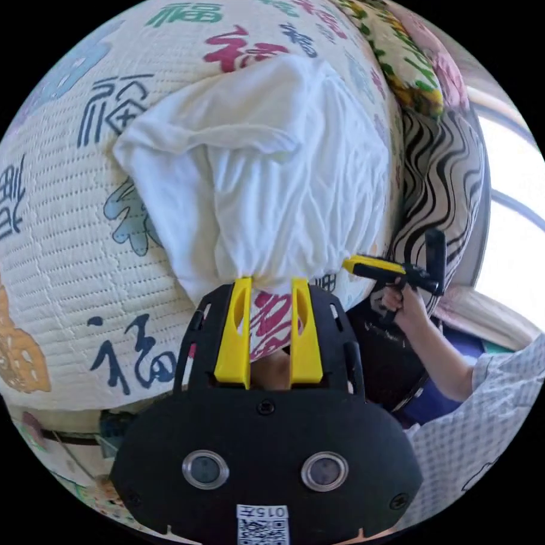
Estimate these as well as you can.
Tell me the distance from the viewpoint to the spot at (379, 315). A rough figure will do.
57 cm.
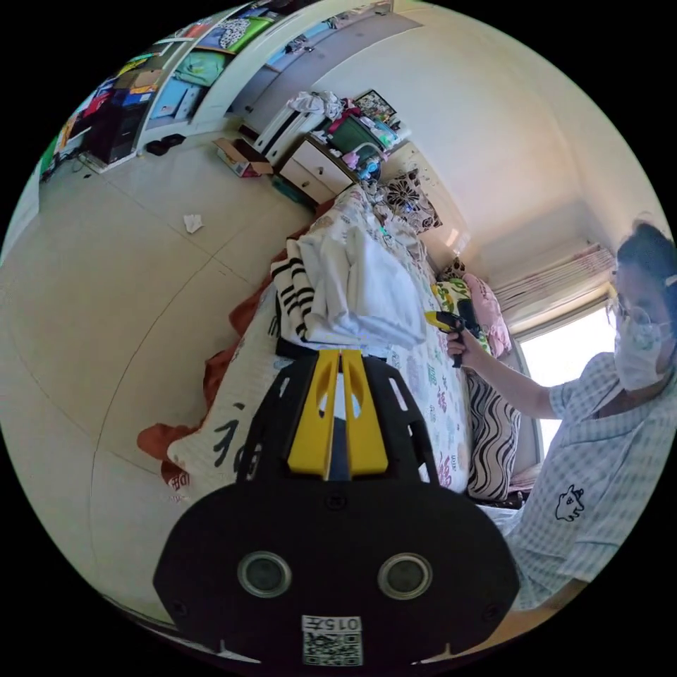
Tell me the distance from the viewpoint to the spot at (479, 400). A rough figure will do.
133 cm.
